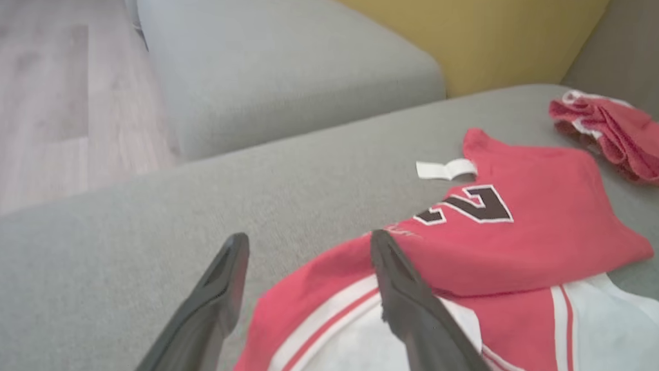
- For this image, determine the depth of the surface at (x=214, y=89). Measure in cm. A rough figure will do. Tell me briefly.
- The distance from the camera to the surface at (x=214, y=89) is 55cm.
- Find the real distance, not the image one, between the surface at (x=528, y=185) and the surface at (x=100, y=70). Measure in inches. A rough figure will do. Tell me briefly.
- The surface at (x=528, y=185) and the surface at (x=100, y=70) sit about 65in from each other.
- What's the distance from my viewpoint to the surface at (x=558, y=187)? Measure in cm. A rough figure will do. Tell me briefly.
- Looking through the camera, the surface at (x=558, y=187) is about 31cm away.
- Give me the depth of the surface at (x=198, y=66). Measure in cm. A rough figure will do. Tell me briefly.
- The surface at (x=198, y=66) is at a depth of 60cm.
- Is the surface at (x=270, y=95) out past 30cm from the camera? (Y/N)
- Y
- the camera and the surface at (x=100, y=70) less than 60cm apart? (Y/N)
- N
